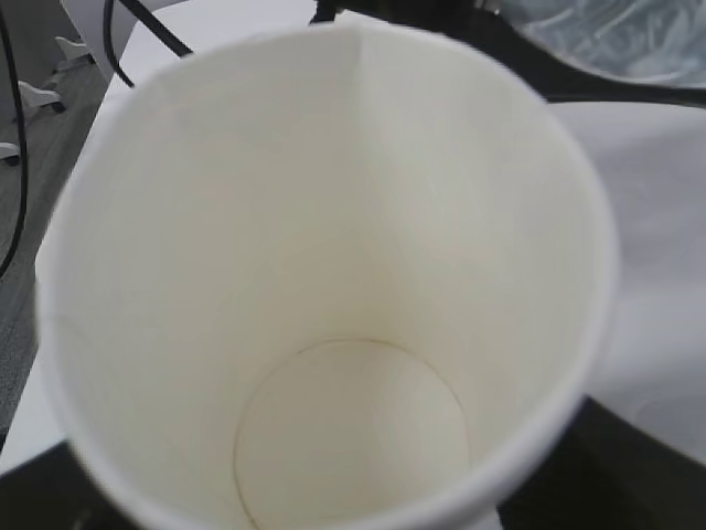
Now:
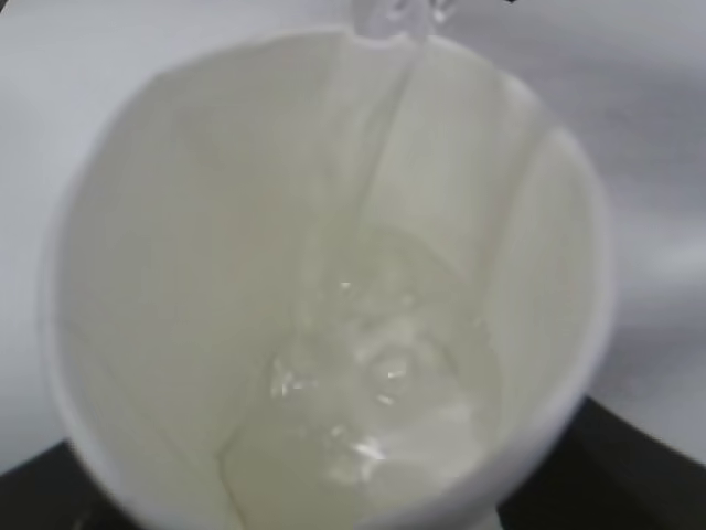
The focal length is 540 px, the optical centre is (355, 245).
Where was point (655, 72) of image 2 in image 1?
[654, 139]
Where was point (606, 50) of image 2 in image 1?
[602, 128]
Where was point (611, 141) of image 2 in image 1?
[625, 213]
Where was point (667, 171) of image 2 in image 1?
[686, 232]
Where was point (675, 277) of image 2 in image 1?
out of view
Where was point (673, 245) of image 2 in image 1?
out of view
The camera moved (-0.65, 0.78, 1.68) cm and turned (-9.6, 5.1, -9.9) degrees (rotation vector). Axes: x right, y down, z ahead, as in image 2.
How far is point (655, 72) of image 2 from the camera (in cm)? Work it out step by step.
Same point in image 1: (654, 139)
Lens distortion: small
With the camera's turn undone = (654, 139) rotated by (9.6, -5.1, 9.9) degrees = (625, 98)
Disparity in x = 625 - 655 = -30 px
Pixels from centre = 625 - 355 = 270 px
Depth = (focal length × move right - pixels from centre × move ahead) / disparity = (540 × (-0.65) - 270 × 1.68) / (-30) = (-351 - 453.6) / (-30) = -804.6 / (-30) = 26.8 cm
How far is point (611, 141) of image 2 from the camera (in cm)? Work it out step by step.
Same point in image 1: (625, 213)
Lens distortion: small
With the camera's turn undone = (625, 213) rotated by (9.6, -5.1, 9.9) degrees = (580, 166)
Disparity in x = 580 - 611 = -31 px
Pixels from centre = 580 - 355 = 225 px
Depth = (focal length × move right - pixels from centre × move ahead) / disparity = (540 × (-0.65) - 225 × 1.68) / (-31) = (-351 - 378) / (-31) = -729 / (-31) = 23.5 cm
